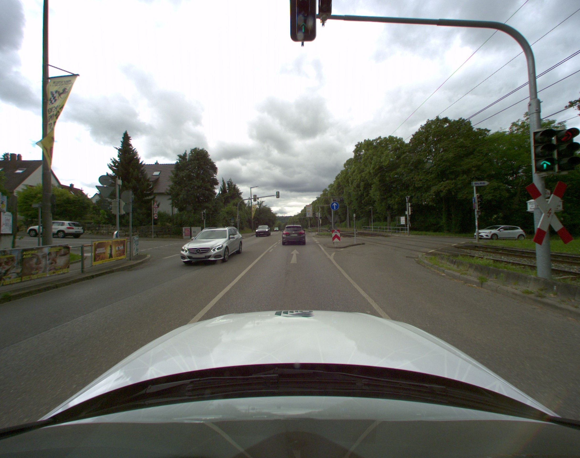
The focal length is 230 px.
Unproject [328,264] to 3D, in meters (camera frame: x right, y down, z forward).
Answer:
(1.45, 1.31, 8.71)

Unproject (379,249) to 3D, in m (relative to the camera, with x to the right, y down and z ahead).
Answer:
(5.26, 1.18, 13.70)

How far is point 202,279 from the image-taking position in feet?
22.3

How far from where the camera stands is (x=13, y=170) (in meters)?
40.0

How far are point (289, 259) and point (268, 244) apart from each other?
801cm

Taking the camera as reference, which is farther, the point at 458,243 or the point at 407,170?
the point at 407,170

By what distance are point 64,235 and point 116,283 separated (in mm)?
22820

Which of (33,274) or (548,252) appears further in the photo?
(548,252)

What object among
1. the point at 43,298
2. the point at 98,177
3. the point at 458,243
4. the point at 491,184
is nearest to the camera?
the point at 43,298

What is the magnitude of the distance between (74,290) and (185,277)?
2.70 meters

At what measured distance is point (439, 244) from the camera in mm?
15716

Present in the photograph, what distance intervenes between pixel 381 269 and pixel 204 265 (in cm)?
665

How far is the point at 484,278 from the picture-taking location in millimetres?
5526

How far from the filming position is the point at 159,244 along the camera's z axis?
18.8m

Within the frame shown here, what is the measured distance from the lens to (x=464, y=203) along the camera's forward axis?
2791 centimetres

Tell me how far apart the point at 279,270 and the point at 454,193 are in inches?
981

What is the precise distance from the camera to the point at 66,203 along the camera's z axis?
28.1 metres

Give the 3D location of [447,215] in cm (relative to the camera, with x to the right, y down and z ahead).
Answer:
(1922, -162, 2821)

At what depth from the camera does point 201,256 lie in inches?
390

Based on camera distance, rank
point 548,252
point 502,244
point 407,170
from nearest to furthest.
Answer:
point 548,252 → point 502,244 → point 407,170

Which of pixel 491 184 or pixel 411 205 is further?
pixel 411 205

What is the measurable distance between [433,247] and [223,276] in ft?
41.9

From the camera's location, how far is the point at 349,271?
24.5 ft
